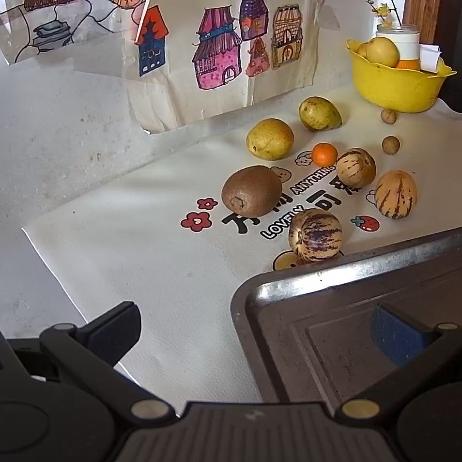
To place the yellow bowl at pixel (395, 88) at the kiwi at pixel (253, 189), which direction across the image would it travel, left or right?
Left.
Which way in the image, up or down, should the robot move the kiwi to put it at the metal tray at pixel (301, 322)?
Down.
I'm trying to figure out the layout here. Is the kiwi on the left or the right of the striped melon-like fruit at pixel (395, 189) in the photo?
Left.
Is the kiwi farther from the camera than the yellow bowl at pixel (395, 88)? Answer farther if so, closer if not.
Closer.
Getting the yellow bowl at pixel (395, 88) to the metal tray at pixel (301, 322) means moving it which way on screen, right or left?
Left.
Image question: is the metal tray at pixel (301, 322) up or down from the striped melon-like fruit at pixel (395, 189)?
Down.
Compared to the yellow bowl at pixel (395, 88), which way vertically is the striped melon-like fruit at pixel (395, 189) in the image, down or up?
Down.
